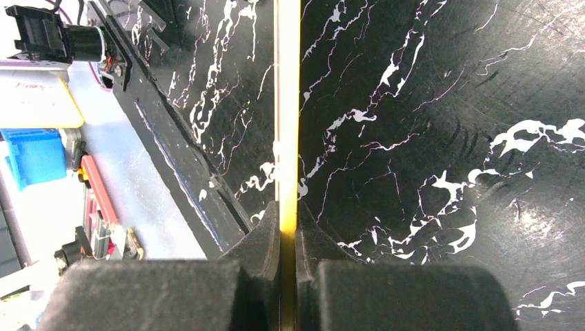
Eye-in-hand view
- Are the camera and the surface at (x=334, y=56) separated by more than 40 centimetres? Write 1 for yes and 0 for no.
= 0
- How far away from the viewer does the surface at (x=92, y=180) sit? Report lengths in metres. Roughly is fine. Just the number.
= 0.82
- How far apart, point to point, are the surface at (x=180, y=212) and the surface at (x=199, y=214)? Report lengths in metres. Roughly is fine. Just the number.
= 0.07
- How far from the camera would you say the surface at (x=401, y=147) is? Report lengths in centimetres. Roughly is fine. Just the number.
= 22
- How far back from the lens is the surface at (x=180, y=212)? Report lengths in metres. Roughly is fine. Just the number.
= 0.51
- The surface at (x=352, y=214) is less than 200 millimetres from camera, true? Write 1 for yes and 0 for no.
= 0
